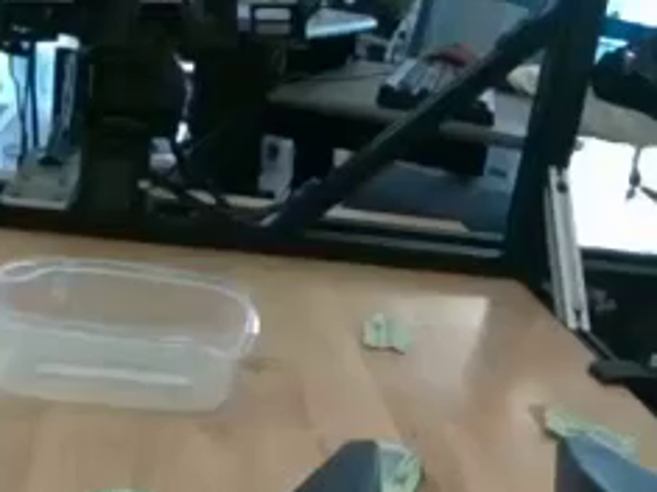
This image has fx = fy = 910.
I'm trying to figure out how much farther back the surface at (289, 74) is than the surface at (619, 306). Any idea? A rough figure will do. -> About 478 mm
I'm trying to figure out if the surface at (353, 51) or the surface at (487, 468) is closer to the camera. Which? -> The surface at (487, 468)
Depth reading at the surface at (160, 71)? A rough figure will do. -> About 708 mm
How far is it from the surface at (289, 74) over to the surface at (487, 468)? A rough figure will do. -> About 901 mm
Depth reading at the surface at (79, 415)? A rough figure will do. -> About 461 mm
distance camera the surface at (471, 85)
A rough figure will do. -> About 748 mm
what's the real distance the surface at (160, 71) to the surface at (619, 306)
A rough figure will do. -> About 445 mm
